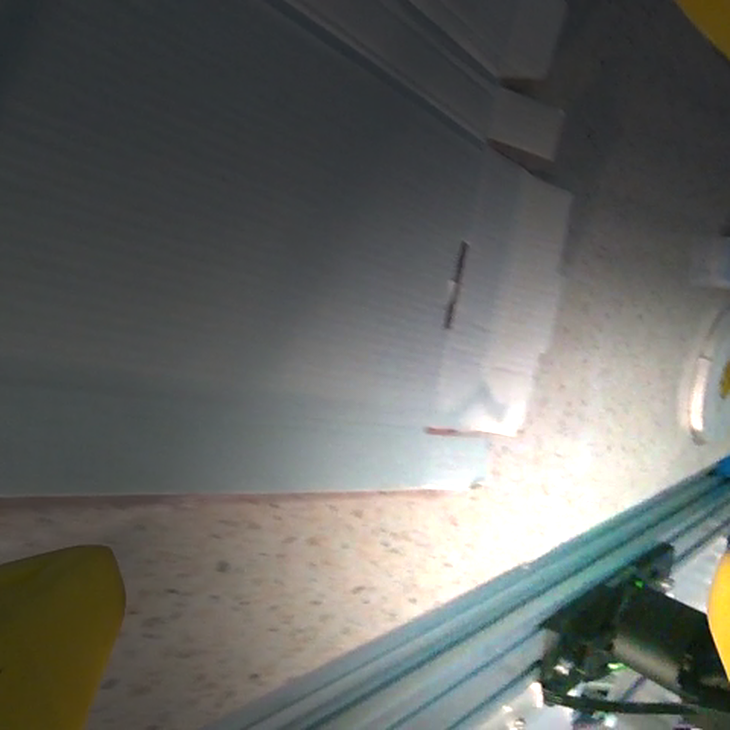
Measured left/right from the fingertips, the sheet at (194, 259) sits 0.07 metres left.
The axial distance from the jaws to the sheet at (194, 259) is 0.11 metres.
